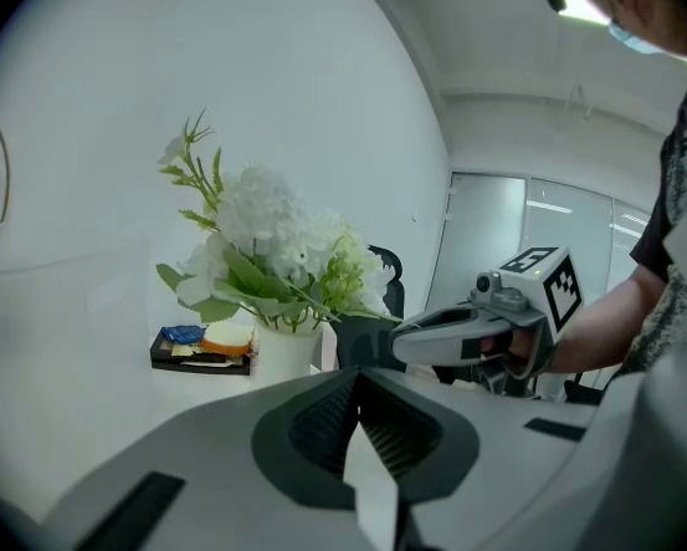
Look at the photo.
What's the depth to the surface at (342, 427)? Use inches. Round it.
Approximately 3 in.

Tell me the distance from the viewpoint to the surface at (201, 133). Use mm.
Approximately 311 mm.

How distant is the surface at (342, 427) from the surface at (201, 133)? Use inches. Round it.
Approximately 22 in.

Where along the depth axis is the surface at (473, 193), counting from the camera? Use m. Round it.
Approximately 1.78 m.

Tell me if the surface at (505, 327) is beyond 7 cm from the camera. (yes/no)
Yes.

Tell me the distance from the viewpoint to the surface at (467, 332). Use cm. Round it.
Approximately 13 cm.

